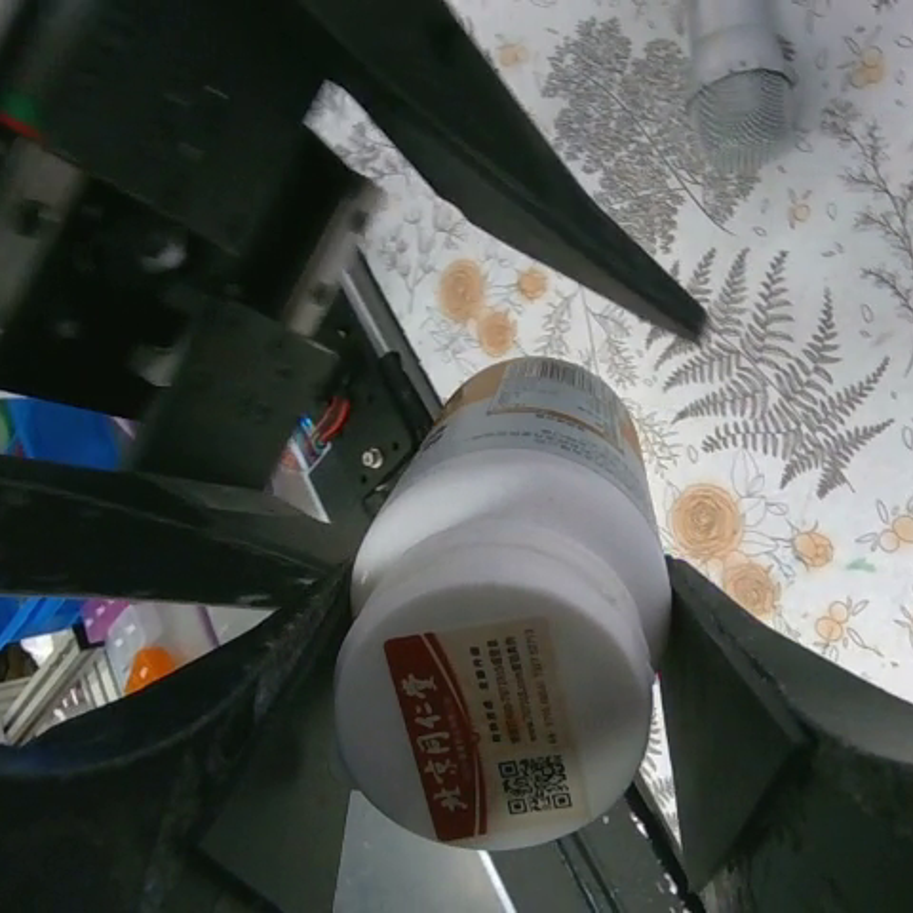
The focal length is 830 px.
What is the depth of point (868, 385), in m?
0.379
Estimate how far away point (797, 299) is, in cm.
39.7
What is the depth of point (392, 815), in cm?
9.5
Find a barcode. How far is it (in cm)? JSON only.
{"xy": [535, 784], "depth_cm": 10.5}
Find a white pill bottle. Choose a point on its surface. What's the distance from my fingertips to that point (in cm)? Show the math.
Where the fingertips would meet: at (513, 567), depth ≈ 14.9 cm
White pill bottle: at (512, 590), depth ≈ 9.6 cm
Ahead = object depth - fingertip depth = 9.6 - 14.9 = -5.3 cm
Right of the fingertips ≈ 0.0 cm
Down from the fingertips ≈ -0.4 cm
Total distance = sqrt(ahead^2 + right^2 + down^2) = sqrt((-5.3)^2 + 0.0^2 + (-0.4)^2) = 5.3 cm
